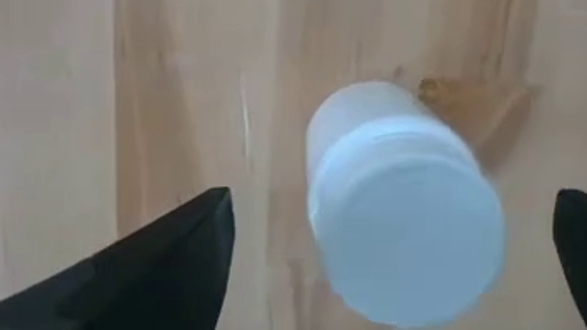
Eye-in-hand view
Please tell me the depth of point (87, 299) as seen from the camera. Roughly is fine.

Somewhere near 0.07 meters.

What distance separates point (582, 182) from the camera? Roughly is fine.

Maybe 0.17 meters.

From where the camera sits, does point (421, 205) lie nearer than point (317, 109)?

yep

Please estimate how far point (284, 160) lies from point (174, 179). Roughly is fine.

My estimate is 0.03 meters.

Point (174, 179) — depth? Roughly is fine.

The camera is 0.17 meters from point (174, 179).

